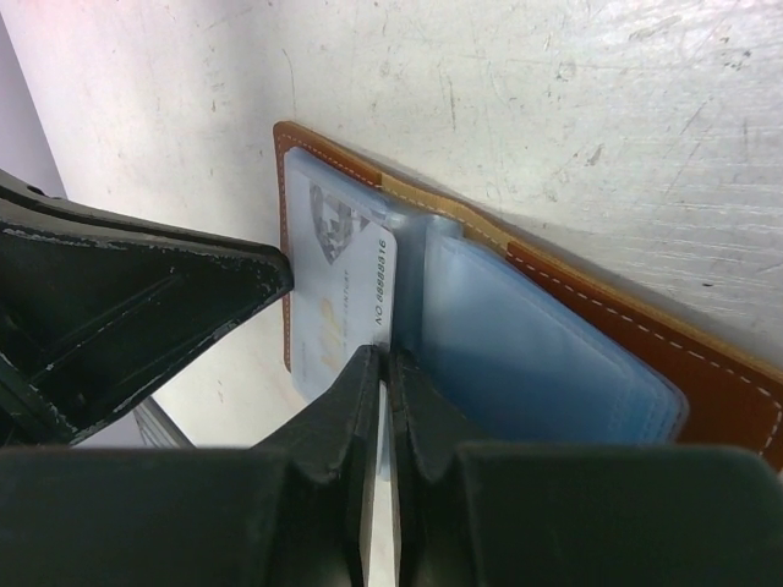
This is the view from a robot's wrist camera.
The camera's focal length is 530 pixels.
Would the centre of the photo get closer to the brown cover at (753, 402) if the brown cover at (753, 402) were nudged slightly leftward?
yes
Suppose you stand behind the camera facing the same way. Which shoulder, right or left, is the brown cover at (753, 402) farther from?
left
